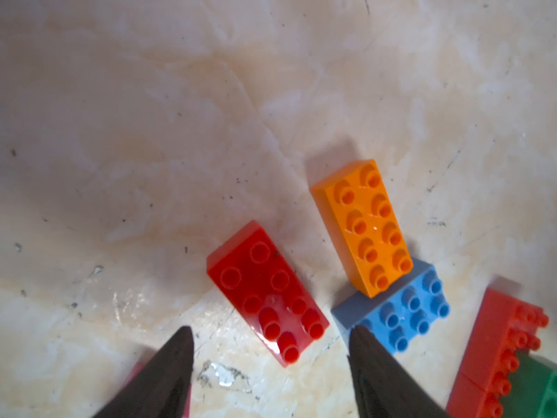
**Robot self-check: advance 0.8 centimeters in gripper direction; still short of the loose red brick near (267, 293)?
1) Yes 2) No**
1) Yes

